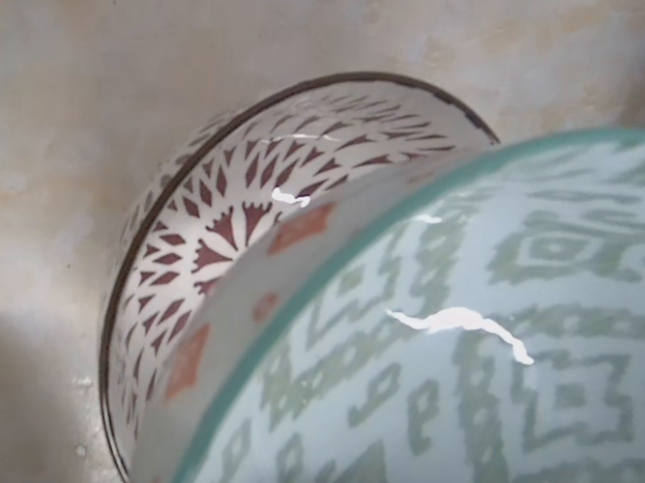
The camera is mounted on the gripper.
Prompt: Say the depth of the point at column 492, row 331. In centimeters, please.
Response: 14.5 cm

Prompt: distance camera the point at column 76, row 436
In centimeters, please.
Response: 20.0 cm

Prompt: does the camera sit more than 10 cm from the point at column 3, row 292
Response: yes

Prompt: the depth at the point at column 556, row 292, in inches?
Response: 5.6 in

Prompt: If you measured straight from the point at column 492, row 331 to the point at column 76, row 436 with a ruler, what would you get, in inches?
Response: 5.0 in

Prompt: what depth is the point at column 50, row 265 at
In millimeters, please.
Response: 176 mm

